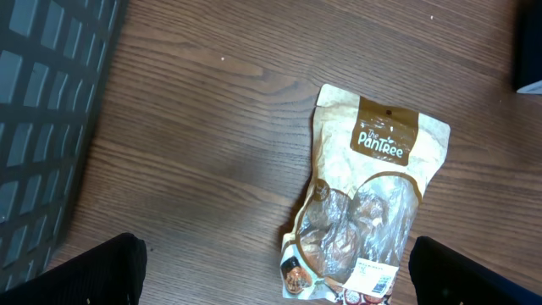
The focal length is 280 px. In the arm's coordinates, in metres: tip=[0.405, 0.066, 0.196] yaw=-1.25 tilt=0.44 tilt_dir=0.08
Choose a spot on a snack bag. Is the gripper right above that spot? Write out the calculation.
Snack bag: at (381, 143)
Spot straight below the gripper: (248, 178)
Offset right in the picture ≈ 0.138 m
Offset up in the picture ≈ 0.039 m
Picture right, in the arm's axes = (cos(yaw), sin(yaw)) = (cos(-1.25), sin(-1.25)) = (0.315, -0.949)
Picture up, in the arm's axes = (-sin(yaw), cos(yaw)) = (0.949, 0.315)
Move = offset right · picture right + offset up · picture up = 0.138 · (0.315, -0.949) + 0.039 · (0.949, 0.315) = (0.080, -0.119) m
Goal = tip + move = (0.405, 0.066) + (0.080, -0.119) = (0.485, -0.053) m
Distance to move = √(0.080² + (-0.119)²) = 0.143 m
Lined up (within 0.02 m)? 0.143 ≥ 0.02, so no
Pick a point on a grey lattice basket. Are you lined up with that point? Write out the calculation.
Grey lattice basket: at (59, 33)
Spot straight below the gripper: (248, 178)
Offset right in the picture ≈ -0.125 m
Offset up in the picture ≈ 0.106 m
Picture right, in the arm's axes = (cos(yaw), sin(yaw)) = (cos(-1.25), sin(-1.25)) = (0.315, -0.949)
Picture up, in the arm's axes = (-sin(yaw), cos(yaw)) = (0.949, 0.315)
Move = offset right · picture right + offset up · picture up = -0.125 · (0.315, -0.949) + 0.106 · (0.949, 0.315) = (0.061, 0.152) m
Goal = tip + move = (0.405, 0.066) + (0.061, 0.152) = (0.466, 0.218) m
Distance to move = √(0.061² + 0.152²) = 0.164 m
Lined up (within 0.02 m)? 0.164 ≥ 0.02, so no
